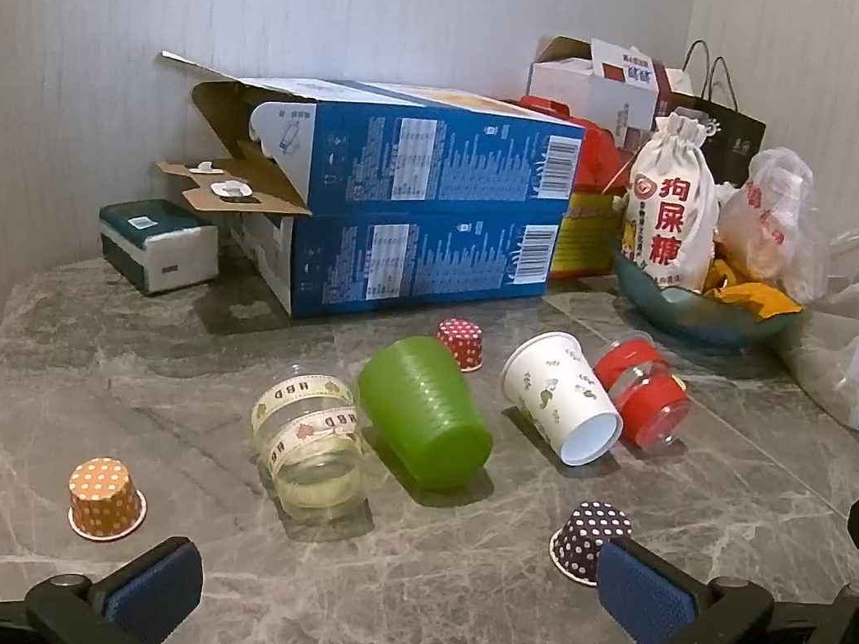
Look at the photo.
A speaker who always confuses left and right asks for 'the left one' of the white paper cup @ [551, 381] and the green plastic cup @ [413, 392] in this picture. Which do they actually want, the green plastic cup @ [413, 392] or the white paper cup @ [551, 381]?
the white paper cup
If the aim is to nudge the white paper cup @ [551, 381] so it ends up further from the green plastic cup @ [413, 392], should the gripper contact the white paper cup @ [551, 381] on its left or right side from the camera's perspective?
left
